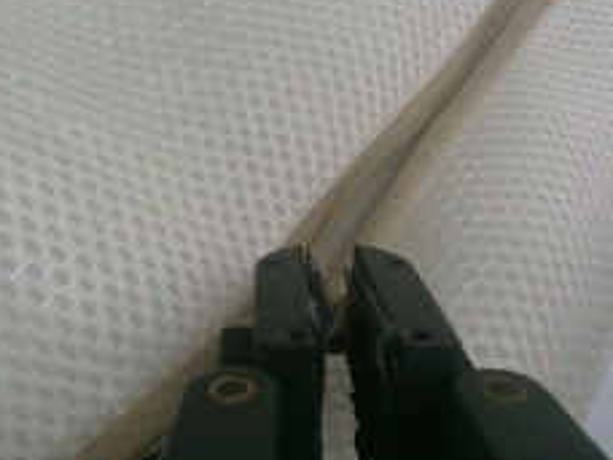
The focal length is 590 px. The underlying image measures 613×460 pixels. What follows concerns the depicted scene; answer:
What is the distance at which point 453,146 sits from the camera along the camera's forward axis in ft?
0.418

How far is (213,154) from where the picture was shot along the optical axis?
4.07 inches

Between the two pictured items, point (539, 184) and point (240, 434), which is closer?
point (240, 434)

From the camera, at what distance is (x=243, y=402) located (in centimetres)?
6.4

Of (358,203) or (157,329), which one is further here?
(358,203)

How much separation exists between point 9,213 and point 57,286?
13mm

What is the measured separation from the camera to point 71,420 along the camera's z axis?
0.258ft

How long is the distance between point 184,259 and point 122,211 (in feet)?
0.041

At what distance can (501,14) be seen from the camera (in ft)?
0.541

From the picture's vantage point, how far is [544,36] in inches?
6.53

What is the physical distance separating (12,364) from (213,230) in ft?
0.120

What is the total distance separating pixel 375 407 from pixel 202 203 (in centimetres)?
4.4

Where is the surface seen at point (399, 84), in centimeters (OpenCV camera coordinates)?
(2.1, -3.2, 13.5)

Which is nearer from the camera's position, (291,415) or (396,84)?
(291,415)

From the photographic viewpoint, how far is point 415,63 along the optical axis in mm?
140

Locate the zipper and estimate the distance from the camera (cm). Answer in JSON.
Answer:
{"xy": [383, 195], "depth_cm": 11.6}

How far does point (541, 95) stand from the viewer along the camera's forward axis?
0.480 feet

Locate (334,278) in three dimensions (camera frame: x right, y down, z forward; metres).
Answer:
(0.005, 0.008, 0.099)
